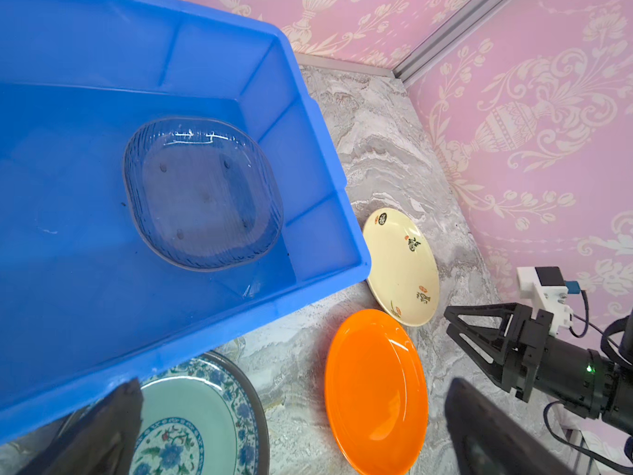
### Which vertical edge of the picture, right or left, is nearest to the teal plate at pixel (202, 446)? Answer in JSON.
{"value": "left"}

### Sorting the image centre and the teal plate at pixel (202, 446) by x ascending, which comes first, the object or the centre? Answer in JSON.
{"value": "the object"}

